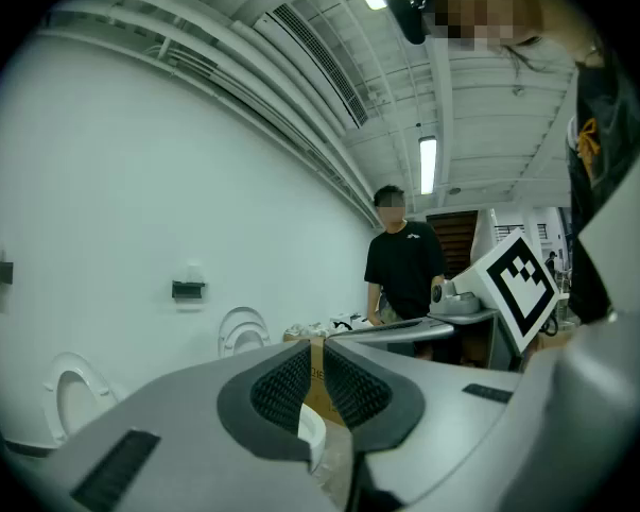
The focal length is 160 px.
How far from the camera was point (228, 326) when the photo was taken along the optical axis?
0.758 m

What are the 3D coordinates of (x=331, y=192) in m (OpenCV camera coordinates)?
(0.183, -0.975, 2.379)

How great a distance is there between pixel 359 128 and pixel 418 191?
2.031 meters

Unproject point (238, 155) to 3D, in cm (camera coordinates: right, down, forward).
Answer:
(-63.7, -79.8, 106.1)

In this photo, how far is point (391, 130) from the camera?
1571 millimetres

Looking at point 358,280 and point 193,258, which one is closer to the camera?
point 193,258

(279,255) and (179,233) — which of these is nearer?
(179,233)

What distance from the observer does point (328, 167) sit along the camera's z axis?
6.796 feet

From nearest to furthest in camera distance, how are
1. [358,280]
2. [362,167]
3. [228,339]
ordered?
1. [228,339]
2. [362,167]
3. [358,280]

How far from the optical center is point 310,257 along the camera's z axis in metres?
1.787

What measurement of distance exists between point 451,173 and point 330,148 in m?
2.042

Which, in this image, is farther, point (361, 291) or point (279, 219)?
point (361, 291)

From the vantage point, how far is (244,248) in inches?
43.19

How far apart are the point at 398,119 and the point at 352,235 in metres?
1.981

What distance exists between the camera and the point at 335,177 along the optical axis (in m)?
2.248

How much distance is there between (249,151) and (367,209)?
256.4cm

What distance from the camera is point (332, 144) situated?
1473 mm

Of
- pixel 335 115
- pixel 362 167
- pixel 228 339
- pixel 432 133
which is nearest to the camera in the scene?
pixel 228 339

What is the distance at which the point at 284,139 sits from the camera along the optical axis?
1.399 metres

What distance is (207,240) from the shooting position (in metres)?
0.868

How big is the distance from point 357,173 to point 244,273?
5.954 ft

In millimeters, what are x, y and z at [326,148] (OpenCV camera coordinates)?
(75, -1154, 1534)

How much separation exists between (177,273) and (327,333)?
4.122 ft
